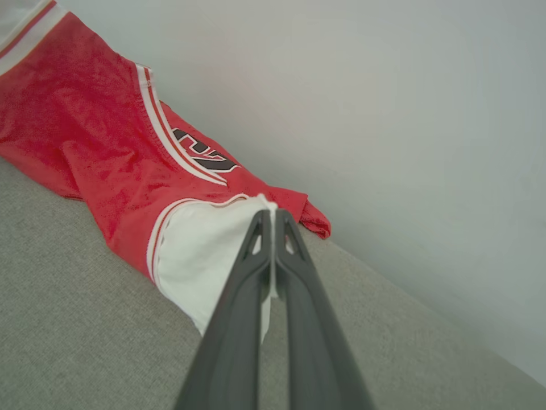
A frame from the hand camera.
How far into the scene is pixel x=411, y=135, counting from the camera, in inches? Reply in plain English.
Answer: Relative to the camera, pixel x=411, y=135 sits at a depth of 12.8 inches.
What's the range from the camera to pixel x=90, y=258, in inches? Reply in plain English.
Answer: Looking through the camera, pixel x=90, y=258 is about 8.8 inches away.
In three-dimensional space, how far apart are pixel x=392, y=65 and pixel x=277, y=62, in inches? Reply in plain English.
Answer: A string stretched from pixel x=392, y=65 to pixel x=277, y=62 would measure 5.4 inches.
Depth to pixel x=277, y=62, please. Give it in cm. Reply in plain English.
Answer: Seen from the camera, pixel x=277, y=62 lies at a depth of 34.7 centimeters.
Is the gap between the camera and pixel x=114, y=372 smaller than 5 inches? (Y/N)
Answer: N
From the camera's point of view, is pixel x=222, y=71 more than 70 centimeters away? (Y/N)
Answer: N
